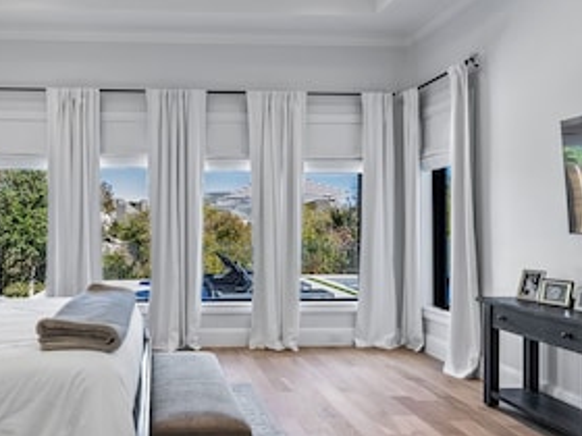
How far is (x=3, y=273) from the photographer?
229 inches

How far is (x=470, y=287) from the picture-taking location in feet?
17.4

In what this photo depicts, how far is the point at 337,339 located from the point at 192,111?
2.78m

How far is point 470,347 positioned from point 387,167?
201 cm

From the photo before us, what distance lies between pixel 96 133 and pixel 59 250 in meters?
1.20

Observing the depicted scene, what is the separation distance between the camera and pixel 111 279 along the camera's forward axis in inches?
238

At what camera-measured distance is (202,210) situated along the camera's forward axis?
19.9ft

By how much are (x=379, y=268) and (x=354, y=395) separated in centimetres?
198

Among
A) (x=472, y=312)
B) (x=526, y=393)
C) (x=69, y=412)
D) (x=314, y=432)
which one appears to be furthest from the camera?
(x=472, y=312)

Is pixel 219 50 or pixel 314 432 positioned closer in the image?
pixel 314 432

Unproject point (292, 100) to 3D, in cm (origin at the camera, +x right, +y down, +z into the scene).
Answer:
(-3, -118, 623)

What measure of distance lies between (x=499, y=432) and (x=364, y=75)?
12.6 feet

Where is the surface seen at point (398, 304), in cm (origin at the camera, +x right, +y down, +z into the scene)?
(105, 89, 656)

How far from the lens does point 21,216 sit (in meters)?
5.83

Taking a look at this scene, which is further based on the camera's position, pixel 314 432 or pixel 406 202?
pixel 406 202

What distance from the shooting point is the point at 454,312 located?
538 centimetres

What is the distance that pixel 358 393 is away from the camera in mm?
4695

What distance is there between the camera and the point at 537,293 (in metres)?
4.42

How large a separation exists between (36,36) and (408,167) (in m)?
3.92

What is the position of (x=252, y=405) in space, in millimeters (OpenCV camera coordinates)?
(-289, 1314, 4240)

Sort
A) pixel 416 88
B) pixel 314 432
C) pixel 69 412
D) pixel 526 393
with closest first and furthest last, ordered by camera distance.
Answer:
pixel 69 412
pixel 314 432
pixel 526 393
pixel 416 88

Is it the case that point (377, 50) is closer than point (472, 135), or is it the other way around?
point (472, 135)

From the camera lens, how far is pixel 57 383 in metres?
2.05
